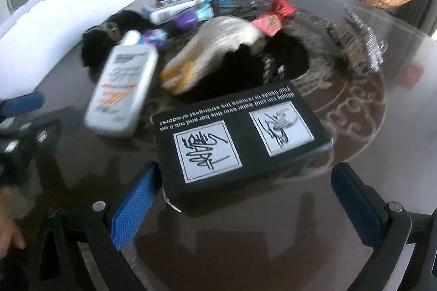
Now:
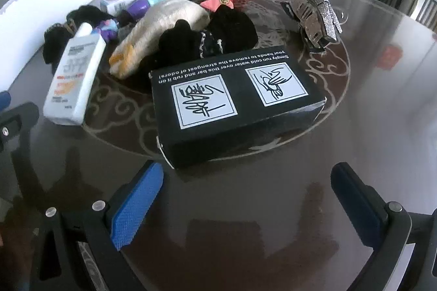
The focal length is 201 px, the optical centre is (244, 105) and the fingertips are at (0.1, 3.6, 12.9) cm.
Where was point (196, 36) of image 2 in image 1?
[259, 61]
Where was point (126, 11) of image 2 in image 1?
[172, 22]
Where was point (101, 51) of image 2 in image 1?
[153, 63]
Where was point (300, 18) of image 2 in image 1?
[344, 45]
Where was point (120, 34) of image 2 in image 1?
[168, 46]
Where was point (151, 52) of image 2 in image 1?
[212, 72]
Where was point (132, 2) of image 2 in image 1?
[178, 13]
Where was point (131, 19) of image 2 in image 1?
[180, 32]
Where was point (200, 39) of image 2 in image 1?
[263, 64]
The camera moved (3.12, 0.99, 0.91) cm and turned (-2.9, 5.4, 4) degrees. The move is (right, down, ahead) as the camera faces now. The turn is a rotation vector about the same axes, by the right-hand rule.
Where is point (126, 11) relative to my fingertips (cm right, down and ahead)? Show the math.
Same point in image 1: (172, 22)
Lens distortion: too large to triangulate
Estimated depth ≈ 18.8 cm
Right of the camera ≈ -14.0 cm
Down from the camera ≈ -11.1 cm
From the fingertips = (right, down, depth) − fingertips = (-14.0, -11.1, 18.8) − (0.1, 3.6, 12.9) = (-14.1, -14.7, 5.9) cm
Between the fingers? no
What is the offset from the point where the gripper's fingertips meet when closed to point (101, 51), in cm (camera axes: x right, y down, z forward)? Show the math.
Same point in image 1: (153, 63)
Lens distortion: too large to triangulate
Estimated depth ≈ 14.5 cm
Right of the camera ≈ -13.1 cm
Down from the camera ≈ -5.0 cm
From the fingertips = (right, down, depth) − fingertips = (-13.1, -5.0, 14.5) − (0.1, 3.6, 12.9) = (-13.2, -8.6, 1.6) cm
Between the fingers? no
